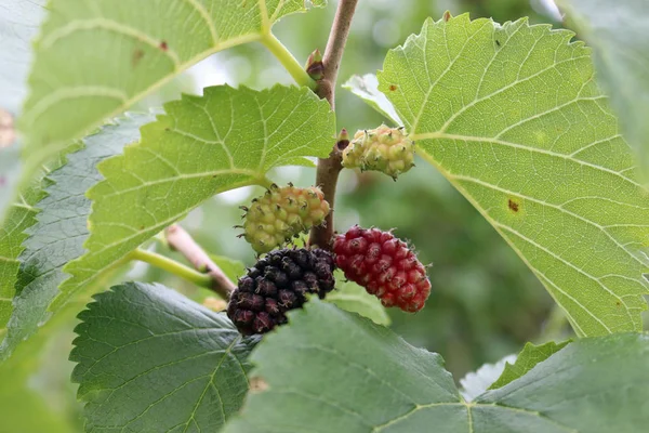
- Jaw opening for the tree branch at column 199, row 259? I need it in cm.
- My estimate is 0.4 cm.
- Please compare the leaf petiole at column 172, row 266 and the unripe green mulberry at column 282, row 215 and say which is nearer to the camera.
- The unripe green mulberry, it seems.
- Let me know the length of the unripe green mulberry at column 282, row 215. I need it in cm.
- close to 1.8 cm
- How much jaw opening does the unripe green mulberry at column 282, row 215 require? I need it in cm.
- That'd be about 1.1 cm.
